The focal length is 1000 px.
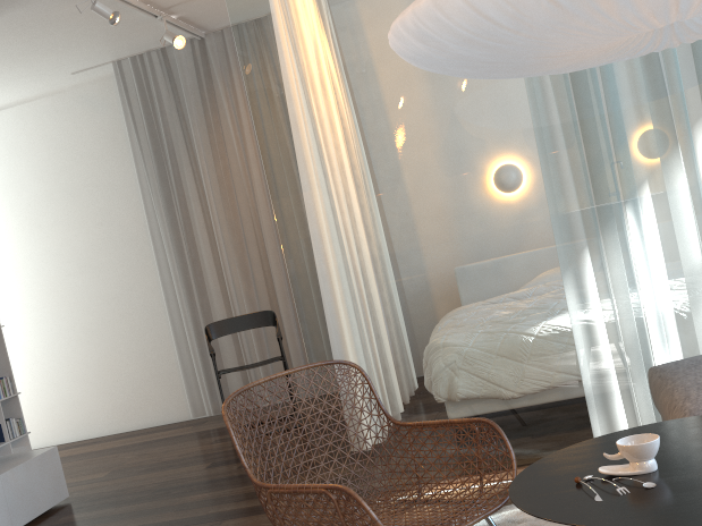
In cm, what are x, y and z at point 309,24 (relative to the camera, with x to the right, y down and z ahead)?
(-17, -97, 414)

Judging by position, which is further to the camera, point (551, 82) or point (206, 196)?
point (206, 196)

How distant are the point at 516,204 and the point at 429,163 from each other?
381 millimetres

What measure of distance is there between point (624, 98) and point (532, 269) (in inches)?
28.7

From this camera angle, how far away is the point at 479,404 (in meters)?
4.11

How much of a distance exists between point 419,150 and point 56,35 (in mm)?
3257

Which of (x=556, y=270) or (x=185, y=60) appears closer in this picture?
(x=556, y=270)

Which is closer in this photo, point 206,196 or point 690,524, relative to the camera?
point 690,524

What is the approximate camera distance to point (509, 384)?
4085mm

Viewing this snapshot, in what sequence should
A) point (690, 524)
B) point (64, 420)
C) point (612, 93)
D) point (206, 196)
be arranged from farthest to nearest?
point (64, 420) → point (206, 196) → point (612, 93) → point (690, 524)

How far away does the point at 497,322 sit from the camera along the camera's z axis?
4080 mm

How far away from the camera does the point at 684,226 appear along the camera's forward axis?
3.93 m

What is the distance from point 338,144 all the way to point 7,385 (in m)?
2.64

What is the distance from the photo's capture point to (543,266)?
4.03 m

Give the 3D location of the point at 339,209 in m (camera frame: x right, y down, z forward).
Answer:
(-0.05, -0.22, 4.17)

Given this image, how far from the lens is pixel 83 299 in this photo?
26.0 feet

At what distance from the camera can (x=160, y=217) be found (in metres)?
7.39

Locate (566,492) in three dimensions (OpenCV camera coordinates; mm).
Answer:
(463, 496, 2180)

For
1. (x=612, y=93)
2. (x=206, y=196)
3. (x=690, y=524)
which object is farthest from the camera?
(x=206, y=196)

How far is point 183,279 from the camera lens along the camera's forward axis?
24.2 ft

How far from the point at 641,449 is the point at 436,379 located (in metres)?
1.97

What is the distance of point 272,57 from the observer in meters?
4.18

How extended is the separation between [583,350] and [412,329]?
68cm
